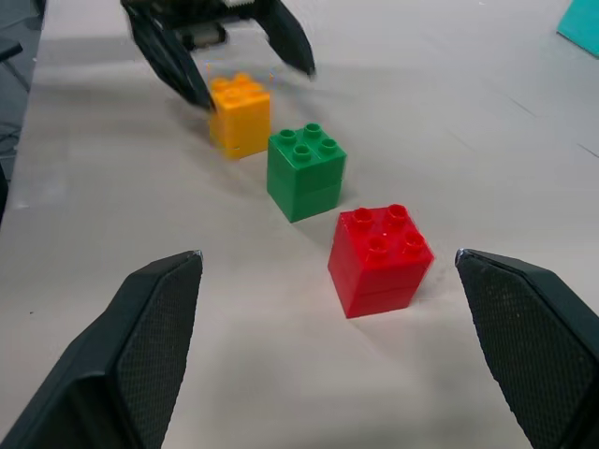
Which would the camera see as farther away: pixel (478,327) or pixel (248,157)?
Pixel (248,157).
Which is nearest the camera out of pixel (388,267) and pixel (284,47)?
Pixel (388,267).
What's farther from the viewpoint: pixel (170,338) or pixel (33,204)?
Pixel (33,204).
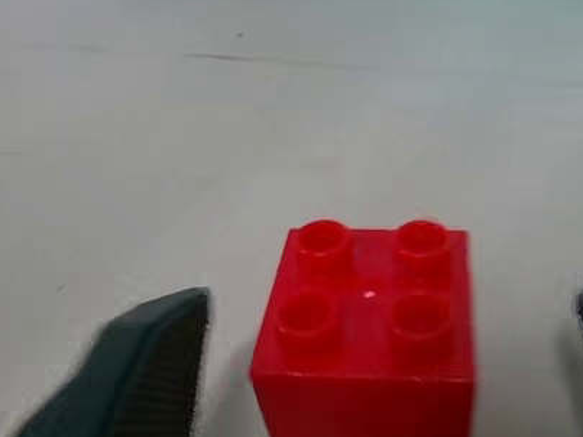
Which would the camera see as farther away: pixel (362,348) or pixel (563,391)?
Pixel (563,391).
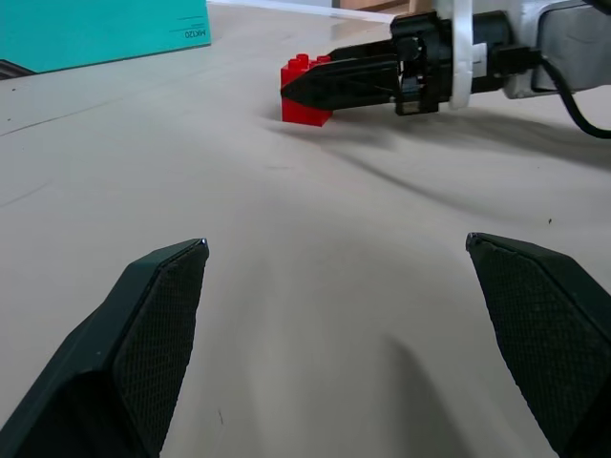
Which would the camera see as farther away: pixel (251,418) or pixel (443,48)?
Pixel (443,48).
